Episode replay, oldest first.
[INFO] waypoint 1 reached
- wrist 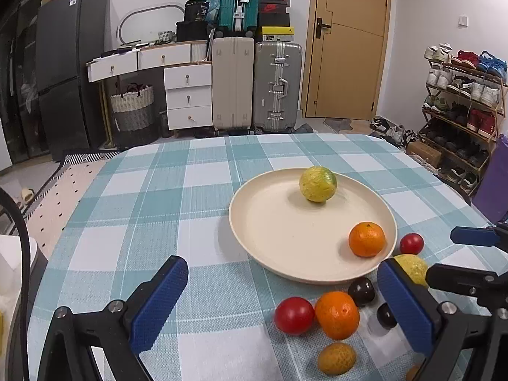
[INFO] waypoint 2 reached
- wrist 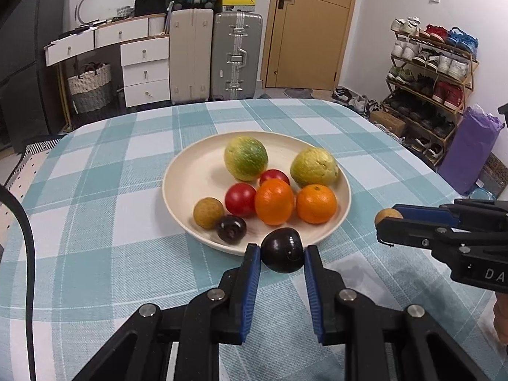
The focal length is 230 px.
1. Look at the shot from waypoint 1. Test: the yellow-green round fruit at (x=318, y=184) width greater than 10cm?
No.
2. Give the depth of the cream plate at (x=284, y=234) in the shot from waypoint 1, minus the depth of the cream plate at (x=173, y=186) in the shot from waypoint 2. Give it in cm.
4.0
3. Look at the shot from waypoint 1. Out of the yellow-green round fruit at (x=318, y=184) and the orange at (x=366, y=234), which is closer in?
orange
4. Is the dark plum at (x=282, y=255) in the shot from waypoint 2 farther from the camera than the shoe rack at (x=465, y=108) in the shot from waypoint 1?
No.
